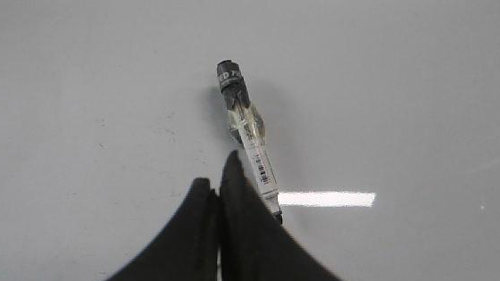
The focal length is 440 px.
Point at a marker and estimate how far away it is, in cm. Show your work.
Pixel: (246, 128)
Edges: (218, 64), (277, 196)
Size in pixels = sqrt((277 - 218)**2 + (196 - 64)**2) = 145 px
Real size ~ 11.5 cm
Depth = focal length * real size / size in pixels = 440 * 11.5 / 145 = 34.9 cm
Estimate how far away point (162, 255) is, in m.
0.08
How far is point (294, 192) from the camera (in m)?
0.36
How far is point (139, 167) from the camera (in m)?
0.36
